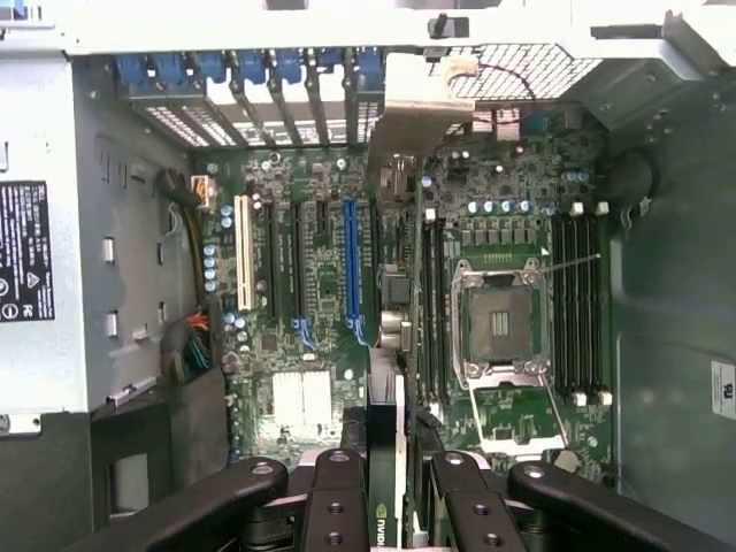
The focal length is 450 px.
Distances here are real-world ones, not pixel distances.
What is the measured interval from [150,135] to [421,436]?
25.3 centimetres

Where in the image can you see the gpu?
(385, 507)

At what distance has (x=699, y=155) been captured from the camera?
258mm

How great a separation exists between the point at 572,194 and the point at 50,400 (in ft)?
1.20

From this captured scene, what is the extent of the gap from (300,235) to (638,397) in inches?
10.98

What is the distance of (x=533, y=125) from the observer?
0.35m

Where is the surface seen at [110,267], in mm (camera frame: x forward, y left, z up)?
(234, 133, 7)

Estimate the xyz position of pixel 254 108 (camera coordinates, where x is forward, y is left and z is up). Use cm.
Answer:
(26.7, 6.7, 10.2)

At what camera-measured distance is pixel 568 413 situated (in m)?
0.36

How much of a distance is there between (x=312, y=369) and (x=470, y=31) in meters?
0.25

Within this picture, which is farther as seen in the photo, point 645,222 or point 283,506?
point 645,222

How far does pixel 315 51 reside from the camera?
0.24 metres

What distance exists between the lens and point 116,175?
0.24 meters

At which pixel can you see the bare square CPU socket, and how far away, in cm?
(503, 323), 35.8 cm

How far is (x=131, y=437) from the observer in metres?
0.22

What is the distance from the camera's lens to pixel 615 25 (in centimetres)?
22.3

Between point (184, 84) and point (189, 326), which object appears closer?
point (184, 84)

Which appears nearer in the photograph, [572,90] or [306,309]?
[572,90]

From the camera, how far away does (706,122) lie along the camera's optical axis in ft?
0.81
